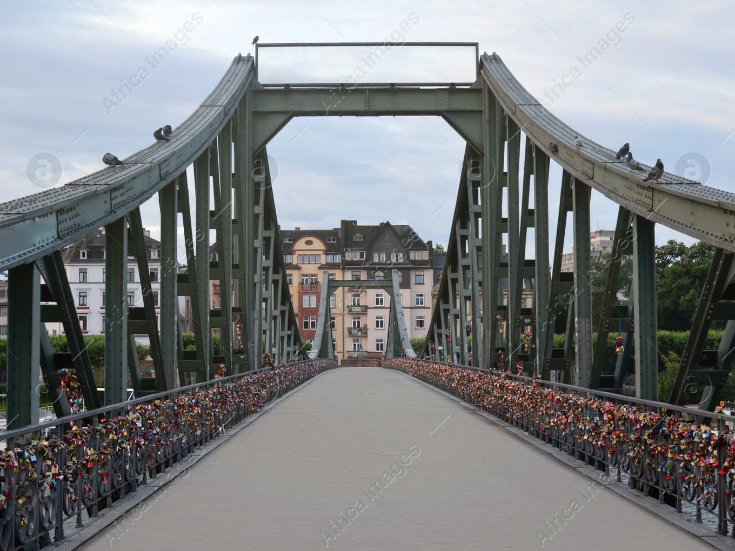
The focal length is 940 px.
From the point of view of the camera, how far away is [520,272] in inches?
635

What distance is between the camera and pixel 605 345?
34.8ft

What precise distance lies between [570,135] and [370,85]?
8.76m

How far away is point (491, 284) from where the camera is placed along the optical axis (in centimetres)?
1906

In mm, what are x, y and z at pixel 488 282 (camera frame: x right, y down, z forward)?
(2558, 154, 19948)

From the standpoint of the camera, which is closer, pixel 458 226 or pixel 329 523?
pixel 329 523

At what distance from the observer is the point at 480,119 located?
68.1ft

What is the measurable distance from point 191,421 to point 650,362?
5926 mm

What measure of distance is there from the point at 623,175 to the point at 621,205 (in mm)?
298

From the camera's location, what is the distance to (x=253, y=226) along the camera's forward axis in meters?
22.7

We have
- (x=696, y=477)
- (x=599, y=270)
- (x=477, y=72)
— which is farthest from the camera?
(x=599, y=270)

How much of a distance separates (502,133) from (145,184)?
11.0m

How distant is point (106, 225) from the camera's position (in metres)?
8.76

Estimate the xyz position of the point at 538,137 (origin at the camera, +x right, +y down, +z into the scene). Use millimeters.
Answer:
(2573, -2077, 14175)

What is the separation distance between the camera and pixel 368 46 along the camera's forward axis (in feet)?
70.4

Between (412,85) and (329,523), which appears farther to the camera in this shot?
(412,85)

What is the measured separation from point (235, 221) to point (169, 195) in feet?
27.8

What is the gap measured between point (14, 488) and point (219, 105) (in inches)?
466

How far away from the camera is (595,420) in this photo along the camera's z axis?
33.2ft

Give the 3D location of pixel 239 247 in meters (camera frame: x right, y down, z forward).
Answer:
(-2.82, -0.63, 20.76)

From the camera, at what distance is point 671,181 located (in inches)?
330

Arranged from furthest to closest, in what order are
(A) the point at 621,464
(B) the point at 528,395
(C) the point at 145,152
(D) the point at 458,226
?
(D) the point at 458,226 > (B) the point at 528,395 > (C) the point at 145,152 > (A) the point at 621,464

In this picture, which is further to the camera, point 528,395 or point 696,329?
point 528,395
